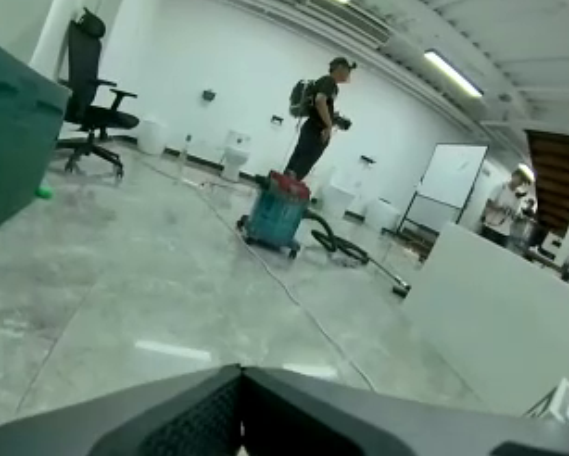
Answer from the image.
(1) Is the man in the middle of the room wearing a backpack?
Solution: Yes, he is.
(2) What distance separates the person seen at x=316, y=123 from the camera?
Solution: Approx. 275 cm.
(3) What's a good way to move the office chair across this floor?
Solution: Hold its backrest and roll it gently, avoiding the cord.
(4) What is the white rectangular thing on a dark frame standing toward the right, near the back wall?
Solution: It's a whiteboard on a stand.
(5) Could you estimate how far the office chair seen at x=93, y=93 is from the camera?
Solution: Approx. 160 cm.
